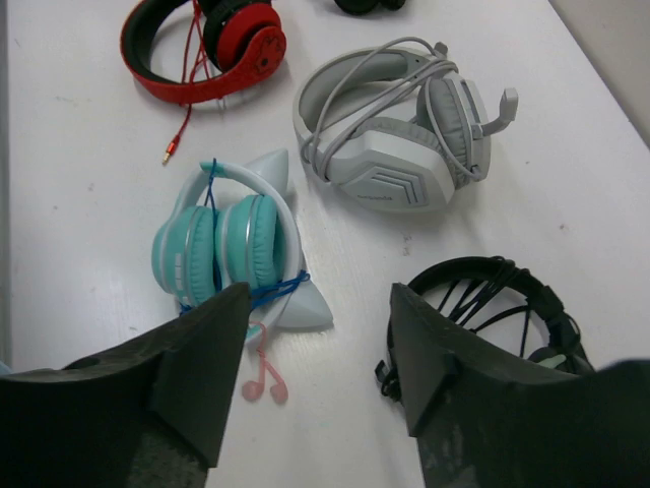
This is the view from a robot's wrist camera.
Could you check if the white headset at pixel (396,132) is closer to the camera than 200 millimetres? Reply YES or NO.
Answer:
NO
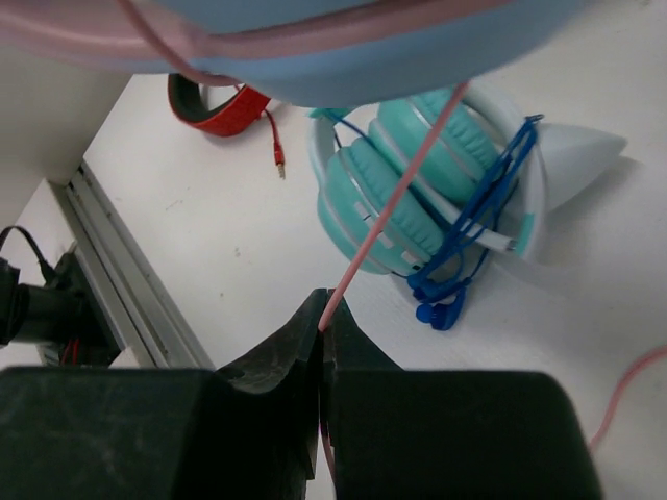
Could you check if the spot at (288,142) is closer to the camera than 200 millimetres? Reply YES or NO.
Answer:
NO
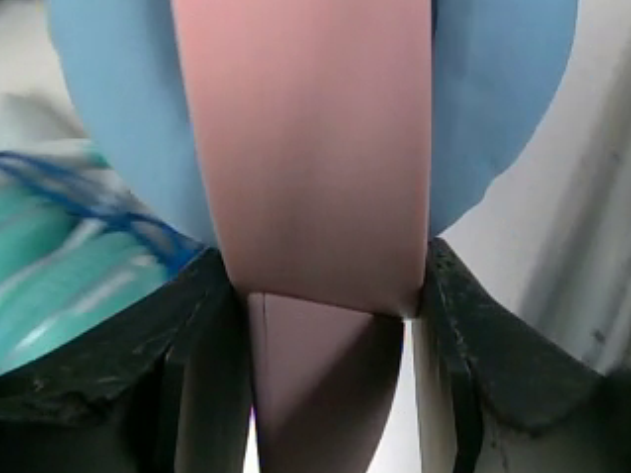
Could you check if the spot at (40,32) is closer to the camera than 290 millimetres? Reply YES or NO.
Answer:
NO
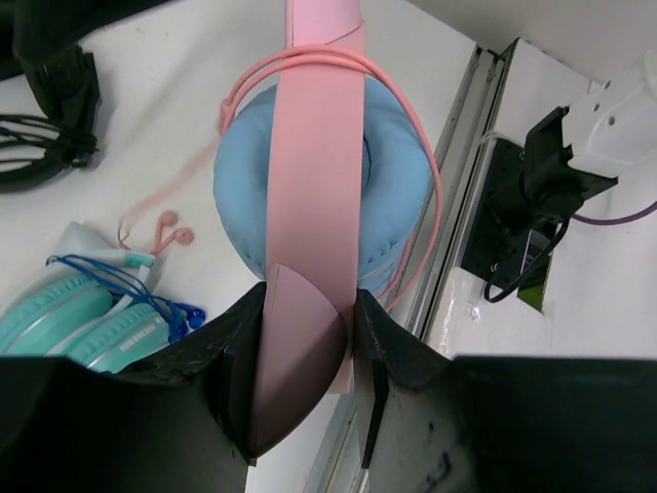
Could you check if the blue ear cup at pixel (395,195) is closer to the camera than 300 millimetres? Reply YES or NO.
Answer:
YES
